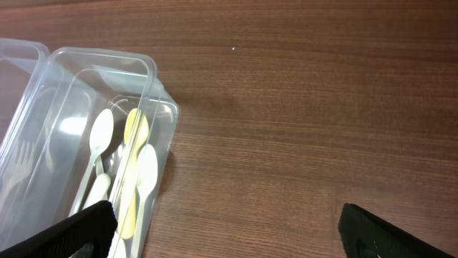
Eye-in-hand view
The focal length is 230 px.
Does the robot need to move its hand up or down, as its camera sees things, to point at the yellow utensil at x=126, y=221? Down.
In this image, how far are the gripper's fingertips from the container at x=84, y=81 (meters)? 0.28 metres.
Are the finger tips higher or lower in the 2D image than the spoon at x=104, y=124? Lower.
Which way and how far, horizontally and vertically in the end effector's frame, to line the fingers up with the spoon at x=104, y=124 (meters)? Left by 0.16 metres, down by 0.05 metres.
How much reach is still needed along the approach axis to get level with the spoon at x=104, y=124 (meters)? 0.21 metres.
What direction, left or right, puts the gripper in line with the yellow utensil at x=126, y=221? Left.
